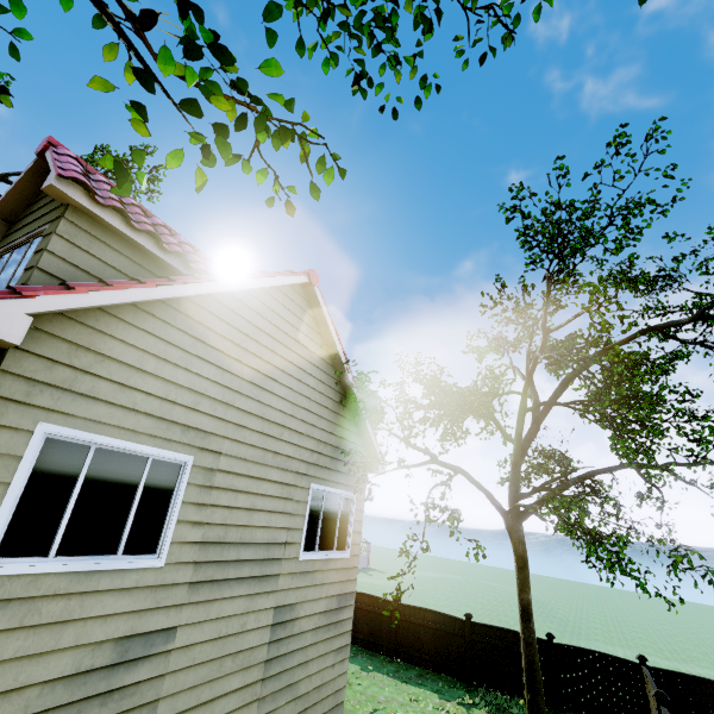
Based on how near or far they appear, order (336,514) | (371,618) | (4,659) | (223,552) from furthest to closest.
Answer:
(371,618)
(336,514)
(223,552)
(4,659)

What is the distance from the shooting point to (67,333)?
415 centimetres

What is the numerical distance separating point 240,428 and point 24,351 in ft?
10.4

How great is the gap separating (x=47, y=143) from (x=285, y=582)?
797cm

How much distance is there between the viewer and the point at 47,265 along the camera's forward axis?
4.42 meters

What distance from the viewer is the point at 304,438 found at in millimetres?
7797

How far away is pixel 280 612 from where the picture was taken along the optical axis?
680 centimetres

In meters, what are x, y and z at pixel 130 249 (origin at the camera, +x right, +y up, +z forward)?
(-3.24, 1.54, 5.33)

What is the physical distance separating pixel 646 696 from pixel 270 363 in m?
14.8

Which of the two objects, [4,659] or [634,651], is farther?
[634,651]

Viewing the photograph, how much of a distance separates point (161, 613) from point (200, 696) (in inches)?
58.5

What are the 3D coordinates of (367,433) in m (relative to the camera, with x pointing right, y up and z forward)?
(0.24, -1.96, 9.80)

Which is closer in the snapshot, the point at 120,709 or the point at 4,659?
the point at 4,659

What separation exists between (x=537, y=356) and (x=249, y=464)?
331 inches

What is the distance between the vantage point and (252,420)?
657 cm

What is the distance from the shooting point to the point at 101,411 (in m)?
4.43

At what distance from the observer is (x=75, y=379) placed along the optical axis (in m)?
4.21

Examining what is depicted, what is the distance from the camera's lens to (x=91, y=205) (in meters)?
4.76

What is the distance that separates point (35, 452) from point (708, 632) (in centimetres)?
4865

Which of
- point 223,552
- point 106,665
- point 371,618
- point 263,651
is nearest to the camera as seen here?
point 106,665

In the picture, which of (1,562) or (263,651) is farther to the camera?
(263,651)

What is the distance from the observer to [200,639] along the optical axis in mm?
5352

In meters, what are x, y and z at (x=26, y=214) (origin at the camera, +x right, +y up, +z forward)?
(-4.88, 2.10, 5.46)
